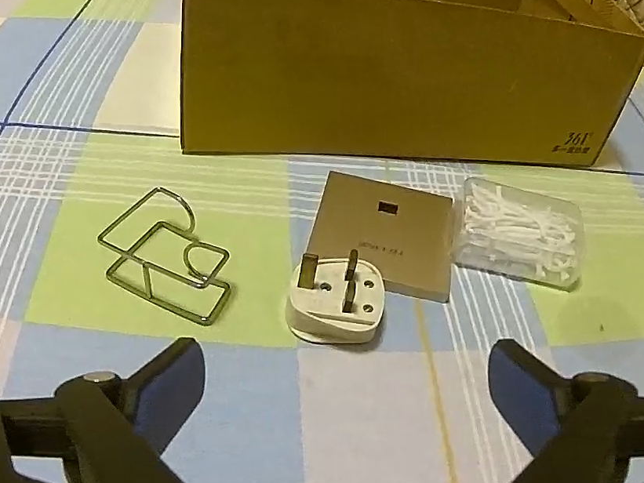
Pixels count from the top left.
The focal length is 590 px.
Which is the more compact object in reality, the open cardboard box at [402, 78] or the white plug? The white plug
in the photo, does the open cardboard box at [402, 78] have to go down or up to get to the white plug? Down
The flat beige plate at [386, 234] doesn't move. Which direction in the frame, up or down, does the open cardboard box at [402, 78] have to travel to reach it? Down
